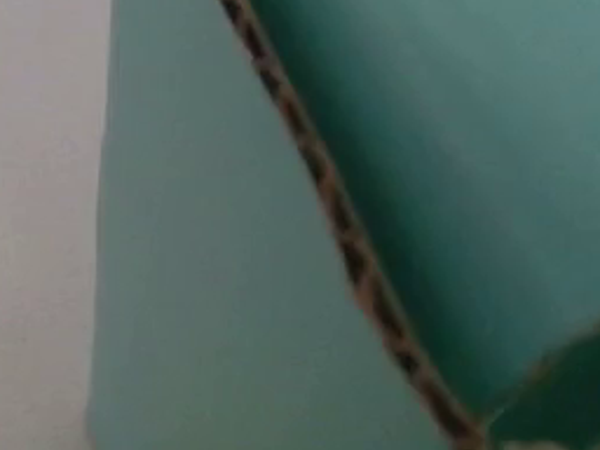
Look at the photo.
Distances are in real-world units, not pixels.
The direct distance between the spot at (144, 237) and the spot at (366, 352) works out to 37 millimetres.
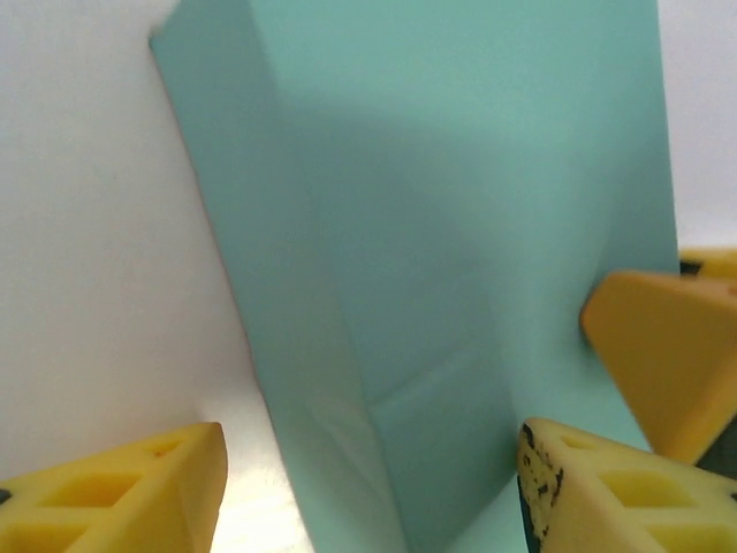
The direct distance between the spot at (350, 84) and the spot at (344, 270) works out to 26 millimetres.
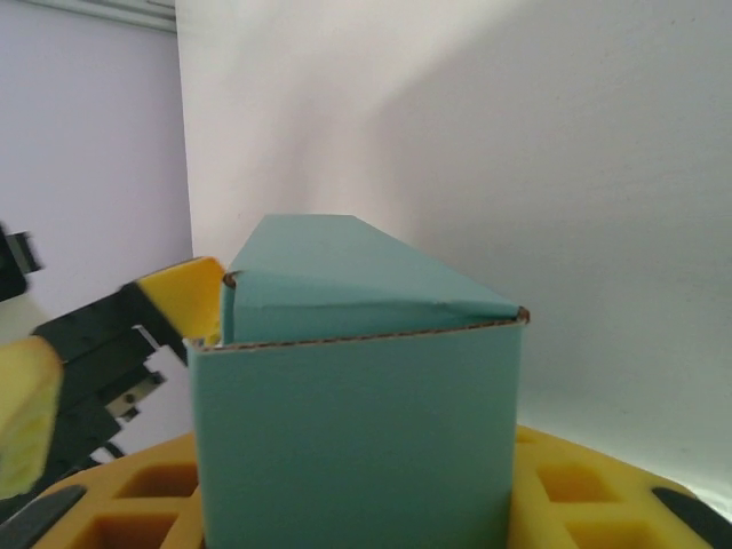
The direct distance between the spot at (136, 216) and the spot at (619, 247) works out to 677 millimetres.
